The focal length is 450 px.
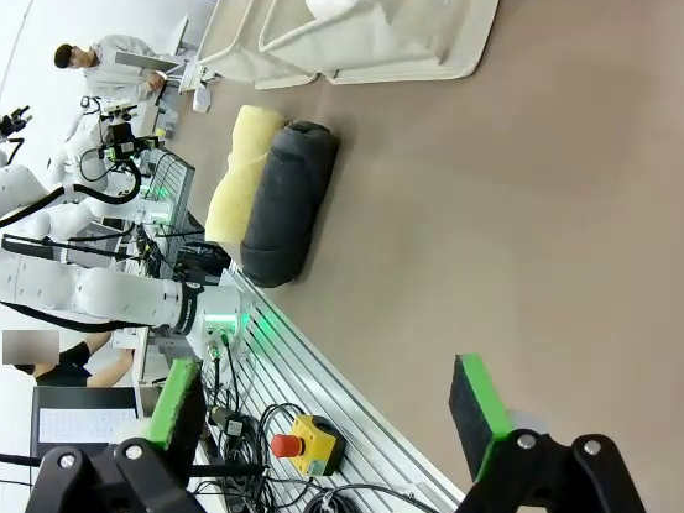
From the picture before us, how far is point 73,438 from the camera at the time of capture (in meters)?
1.022

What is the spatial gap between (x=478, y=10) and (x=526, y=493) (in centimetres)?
39.7

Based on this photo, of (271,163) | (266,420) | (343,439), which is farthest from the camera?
(266,420)

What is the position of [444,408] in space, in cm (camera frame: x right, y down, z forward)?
(8.3, 12.2, 34.3)

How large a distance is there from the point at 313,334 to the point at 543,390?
0.298 m

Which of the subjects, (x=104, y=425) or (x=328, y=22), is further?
(x=104, y=425)

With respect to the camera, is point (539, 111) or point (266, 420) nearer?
point (539, 111)

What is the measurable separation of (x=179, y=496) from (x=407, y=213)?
36.9 centimetres

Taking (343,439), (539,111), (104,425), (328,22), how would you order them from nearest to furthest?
(539,111) < (328,22) < (343,439) < (104,425)

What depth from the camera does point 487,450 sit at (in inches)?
3.91

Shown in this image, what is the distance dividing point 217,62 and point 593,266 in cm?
63.7

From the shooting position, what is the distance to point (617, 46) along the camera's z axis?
10.12 inches

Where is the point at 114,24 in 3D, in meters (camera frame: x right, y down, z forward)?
(-2.213, -2.265, 3.597)

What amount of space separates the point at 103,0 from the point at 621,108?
15.449 ft

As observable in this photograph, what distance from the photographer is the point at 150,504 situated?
0.075 metres

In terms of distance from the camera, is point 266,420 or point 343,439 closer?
point 343,439

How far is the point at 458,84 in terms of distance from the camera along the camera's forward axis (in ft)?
1.276

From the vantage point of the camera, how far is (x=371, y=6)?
31.0 centimetres

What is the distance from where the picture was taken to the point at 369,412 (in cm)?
63.3

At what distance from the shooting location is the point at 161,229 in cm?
202.0

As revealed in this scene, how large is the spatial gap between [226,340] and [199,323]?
0.076m

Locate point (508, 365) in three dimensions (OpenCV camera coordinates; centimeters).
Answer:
(12.0, 7.8, 30.3)

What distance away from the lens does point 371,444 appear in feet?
2.015
